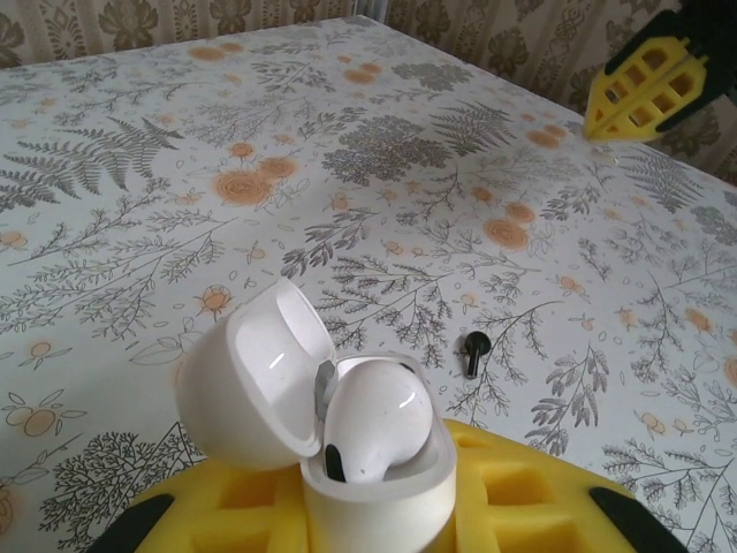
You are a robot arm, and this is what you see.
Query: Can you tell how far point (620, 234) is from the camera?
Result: 417 millimeters
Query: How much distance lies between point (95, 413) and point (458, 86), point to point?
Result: 564 millimeters
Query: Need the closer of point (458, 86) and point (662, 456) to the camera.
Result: point (662, 456)
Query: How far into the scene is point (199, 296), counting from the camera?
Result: 273 millimeters
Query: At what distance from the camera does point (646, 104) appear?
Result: 248 millimeters
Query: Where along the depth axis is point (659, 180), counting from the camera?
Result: 516 millimeters
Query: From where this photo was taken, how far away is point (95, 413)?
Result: 212 millimeters
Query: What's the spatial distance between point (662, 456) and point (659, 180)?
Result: 378 millimeters
